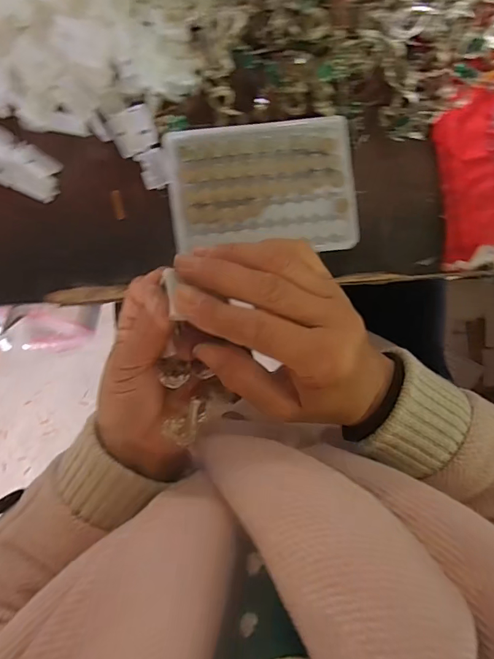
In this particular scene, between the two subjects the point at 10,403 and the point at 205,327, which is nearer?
the point at 205,327

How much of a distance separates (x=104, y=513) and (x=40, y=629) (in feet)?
0.24

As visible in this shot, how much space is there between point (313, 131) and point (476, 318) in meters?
0.89

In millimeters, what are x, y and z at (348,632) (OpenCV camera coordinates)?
(38, 114, 164)

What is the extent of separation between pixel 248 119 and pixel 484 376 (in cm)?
96.4

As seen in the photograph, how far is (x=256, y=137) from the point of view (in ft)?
1.03

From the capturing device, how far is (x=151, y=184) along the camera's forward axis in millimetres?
322

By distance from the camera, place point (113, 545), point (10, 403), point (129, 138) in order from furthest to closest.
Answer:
point (10, 403) → point (129, 138) → point (113, 545)

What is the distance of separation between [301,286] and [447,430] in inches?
5.57

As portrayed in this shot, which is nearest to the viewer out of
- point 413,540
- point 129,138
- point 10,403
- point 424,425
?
point 413,540

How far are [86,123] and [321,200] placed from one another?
17.6 cm

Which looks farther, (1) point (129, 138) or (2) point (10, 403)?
(2) point (10, 403)

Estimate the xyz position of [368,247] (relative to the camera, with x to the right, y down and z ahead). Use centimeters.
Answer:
(9.8, -6.6, 34.4)

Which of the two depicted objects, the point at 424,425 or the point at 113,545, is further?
the point at 424,425

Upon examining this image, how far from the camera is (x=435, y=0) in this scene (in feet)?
0.90

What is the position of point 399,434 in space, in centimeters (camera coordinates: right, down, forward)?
(9.6, 6.6, 27.1)

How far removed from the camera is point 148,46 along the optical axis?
0.29m

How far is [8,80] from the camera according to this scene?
288 millimetres

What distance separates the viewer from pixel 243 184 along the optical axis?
12.40 inches

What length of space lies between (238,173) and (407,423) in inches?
8.12

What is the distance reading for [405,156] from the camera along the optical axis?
336mm

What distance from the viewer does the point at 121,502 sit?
275 millimetres

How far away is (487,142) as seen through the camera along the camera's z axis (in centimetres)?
33.1
